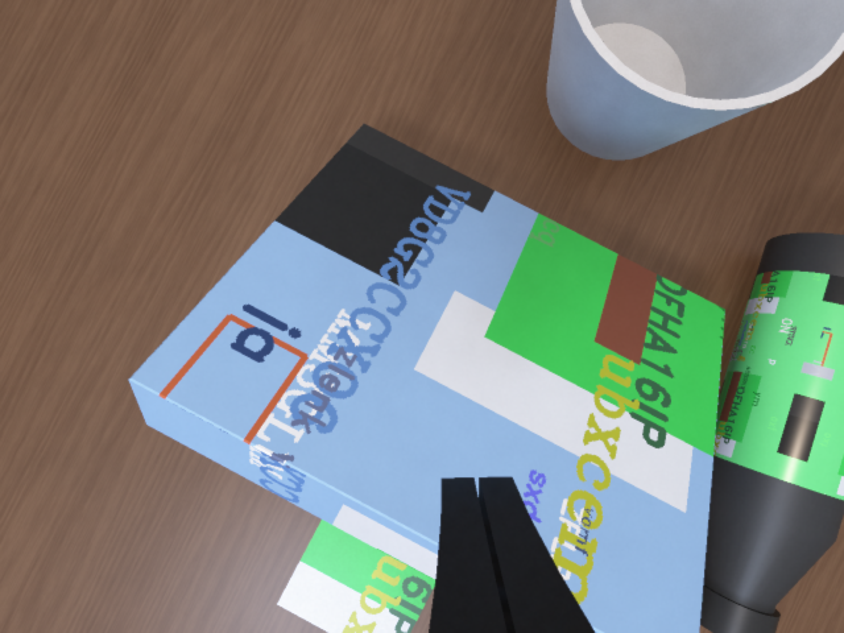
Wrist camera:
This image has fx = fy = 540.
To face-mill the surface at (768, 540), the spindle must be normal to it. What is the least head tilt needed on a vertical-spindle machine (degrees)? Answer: 29
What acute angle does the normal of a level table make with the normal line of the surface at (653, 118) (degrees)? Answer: 81
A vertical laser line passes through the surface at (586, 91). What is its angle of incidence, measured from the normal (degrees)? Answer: 81
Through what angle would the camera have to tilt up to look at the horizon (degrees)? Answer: 87
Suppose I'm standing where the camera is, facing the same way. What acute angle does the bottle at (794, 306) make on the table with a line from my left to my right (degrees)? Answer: 72
